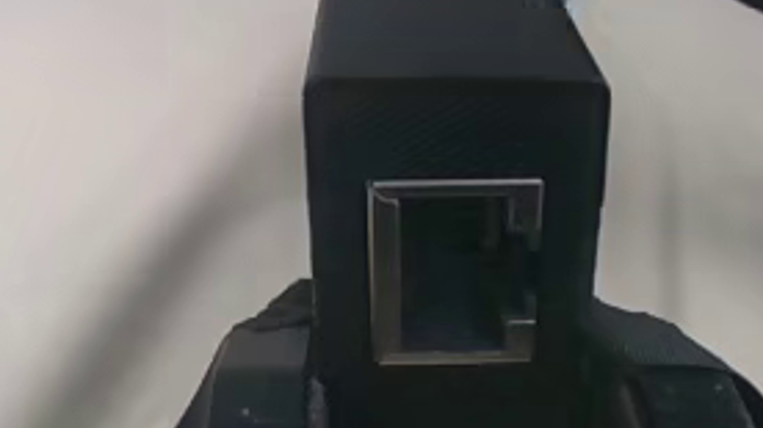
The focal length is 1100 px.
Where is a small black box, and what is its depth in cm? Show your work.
Pixel: (451, 98)
Opposite edges: (316, 317), (579, 317)
Size in the image = 579 - 316 = 263 px
True size ~ 1.9 cm
Depth = focal length * true size / size in the image = 1100 * 1.9 / 263 = 7.9 cm
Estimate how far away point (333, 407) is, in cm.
8.0
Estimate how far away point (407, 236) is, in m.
0.077
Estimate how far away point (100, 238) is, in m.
0.242
